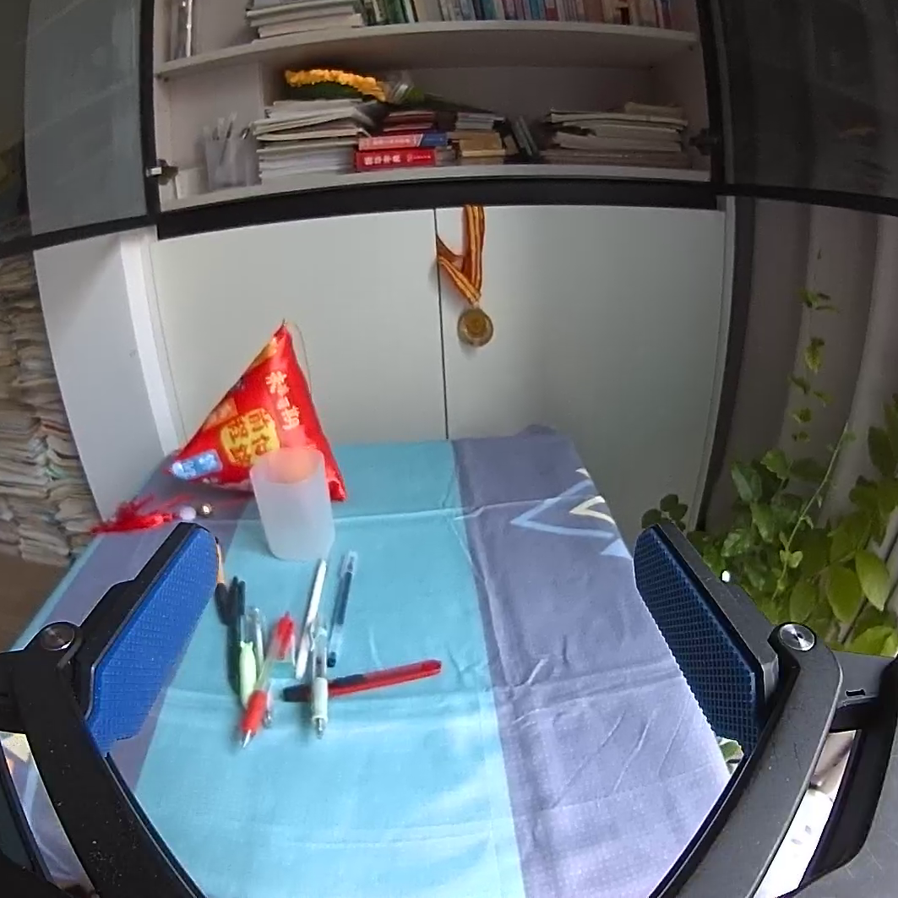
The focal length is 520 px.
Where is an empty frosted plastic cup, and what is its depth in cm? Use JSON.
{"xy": [292, 504], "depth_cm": 45.9}
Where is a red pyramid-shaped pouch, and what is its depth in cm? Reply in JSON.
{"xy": [263, 425], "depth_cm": 55.2}
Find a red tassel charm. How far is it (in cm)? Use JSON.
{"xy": [141, 517], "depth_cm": 53.5}
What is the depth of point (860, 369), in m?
0.535
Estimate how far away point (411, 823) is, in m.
0.227
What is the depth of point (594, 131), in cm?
86.8
